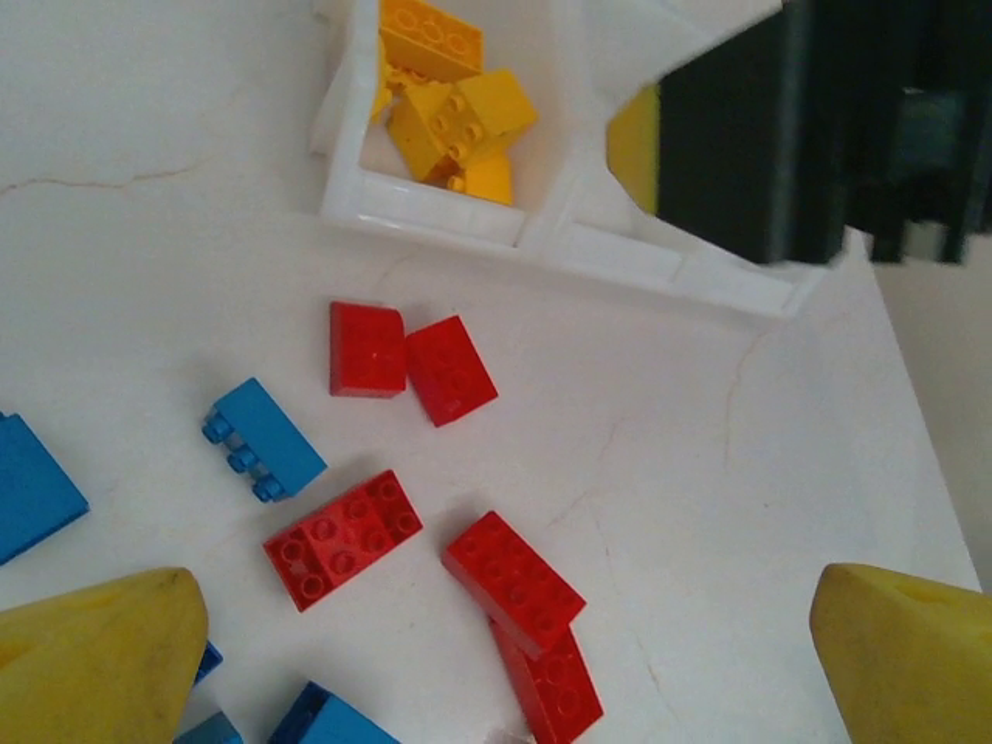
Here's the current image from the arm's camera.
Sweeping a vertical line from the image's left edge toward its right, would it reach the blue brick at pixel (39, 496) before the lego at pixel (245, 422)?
yes
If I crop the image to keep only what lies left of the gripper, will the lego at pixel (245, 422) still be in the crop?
yes
